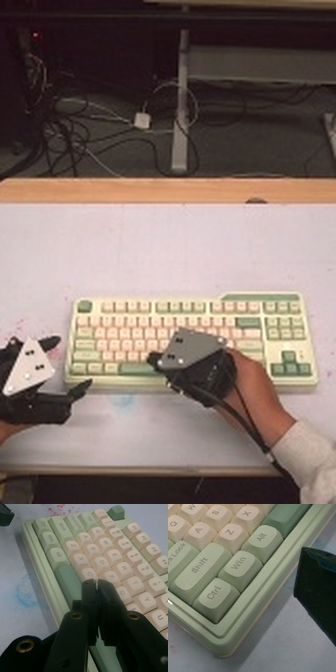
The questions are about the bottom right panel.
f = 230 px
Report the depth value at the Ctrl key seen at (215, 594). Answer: ~12.5 cm
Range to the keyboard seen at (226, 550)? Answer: ~14.0 cm
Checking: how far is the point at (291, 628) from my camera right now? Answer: ~14.6 cm
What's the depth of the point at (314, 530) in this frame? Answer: ~16.1 cm
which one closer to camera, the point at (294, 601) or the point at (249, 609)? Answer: the point at (249, 609)
